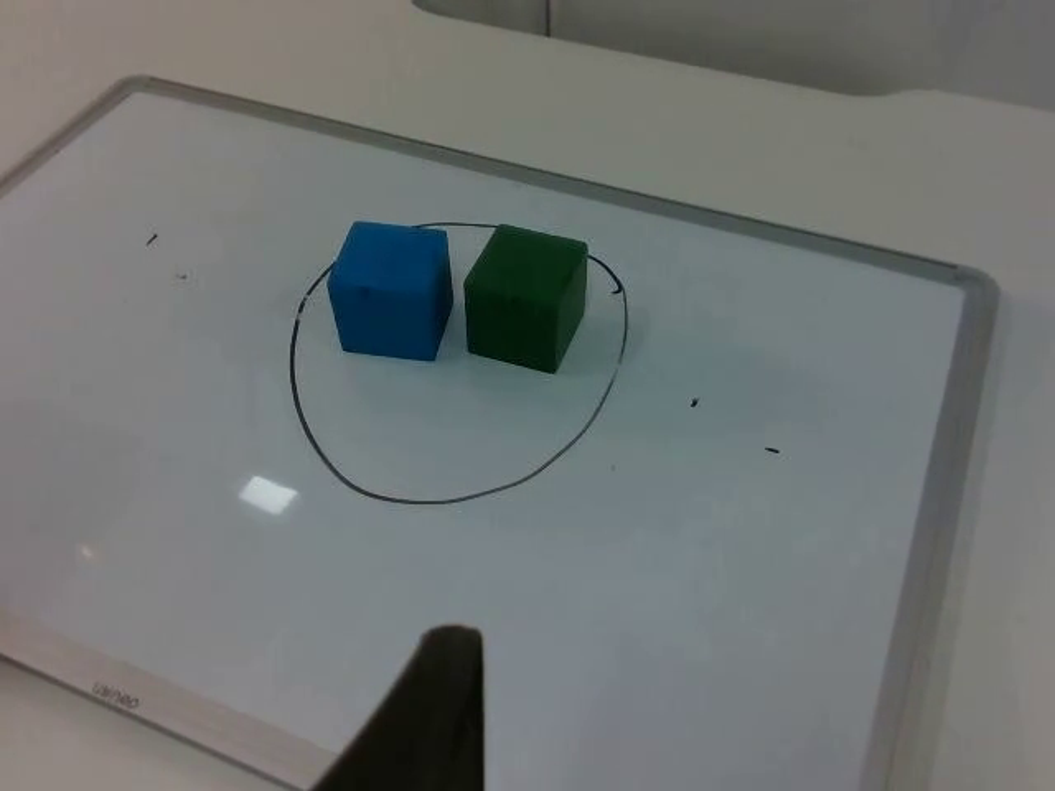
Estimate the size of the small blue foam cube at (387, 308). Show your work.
Real size ≈ 6.5 cm
Edge pixels: (383, 354), (397, 226)
Apparent size = sqrt((397 - 383)^2 + (354 - 226)^2) = 129 px
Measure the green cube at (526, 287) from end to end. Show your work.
Real size ≈ 6.7 cm
Edge pixels: (510, 362), (538, 233)
Apparent size = sqrt((538 - 510)^2 + (362 - 233)^2) = 132 px
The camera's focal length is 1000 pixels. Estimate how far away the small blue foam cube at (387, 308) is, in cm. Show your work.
Distance from the camera = focal length * real size / apparent size = 1000 * 6.5 / 129 = 50.4 cm
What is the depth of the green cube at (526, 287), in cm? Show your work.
Distance from the camera = focal length * real size / apparent size = 1000 * 6.7 / 132 = 50.8 cm
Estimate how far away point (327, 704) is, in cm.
39.8
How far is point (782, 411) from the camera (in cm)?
49.8
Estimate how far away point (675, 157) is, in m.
0.648
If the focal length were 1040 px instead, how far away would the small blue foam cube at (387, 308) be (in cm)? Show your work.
Distance from the camera = focal length * real size / apparent size = 1040 * 6.5 / 129 = 52.4 cm
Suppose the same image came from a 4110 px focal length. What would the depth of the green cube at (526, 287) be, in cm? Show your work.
Distance from the camera = focal length * real size / apparent size = 4110 * 6.7 / 132 = 208.6 cm
